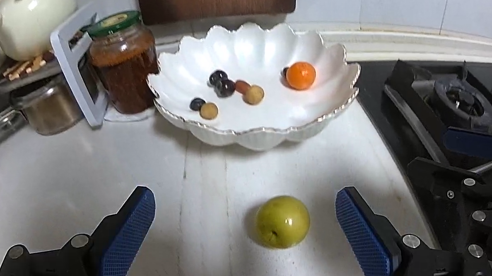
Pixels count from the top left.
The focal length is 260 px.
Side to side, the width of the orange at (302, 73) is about 4.5 cm.
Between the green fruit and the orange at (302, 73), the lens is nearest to the green fruit.
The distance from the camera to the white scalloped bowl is 44.7 cm.
